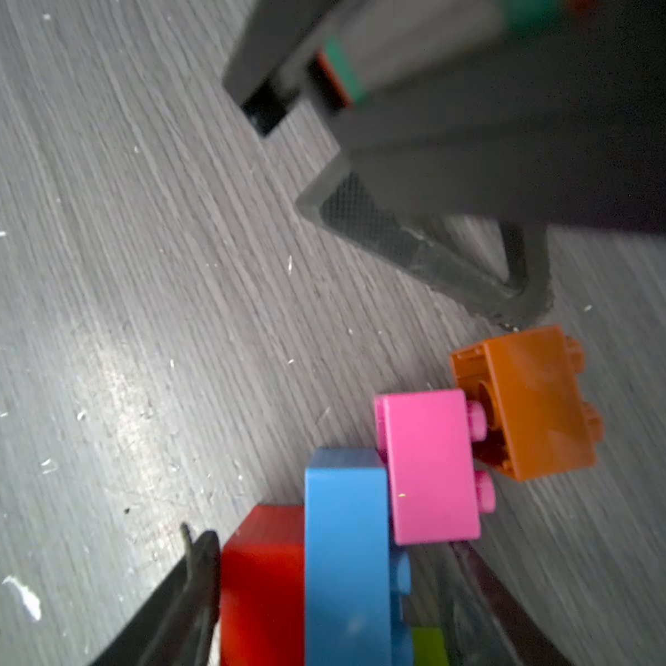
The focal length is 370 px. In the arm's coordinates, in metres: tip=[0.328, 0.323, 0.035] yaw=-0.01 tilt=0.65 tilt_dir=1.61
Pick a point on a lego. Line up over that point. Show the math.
Lego: pixel (424, 465)
Where the gripper would land: (346, 548)
Offset right in the picture ≈ 0.018 m
Offset up in the picture ≈ 0.021 m
Picture right, in the arm's axes = (cos(yaw), sin(yaw)) = (cos(-0.01), sin(-0.01)) = (1.000, -0.010)
Picture up, in the arm's axes = (-sin(yaw), cos(yaw)) = (0.010, 1.000)
Move = offset right · picture right + offset up · picture up = 0.018 · (1.000, -0.010) + 0.021 · (0.010, 1.000) = (0.018, 0.021) m
Target = tip + move = (0.328, 0.323) + (0.018, 0.021) = (0.346, 0.344) m
Distance to move = √(0.018² + 0.021²) = 0.028 m
Lined up before moving (within 0.02 m)? 0.028 ≥ 0.02, so no
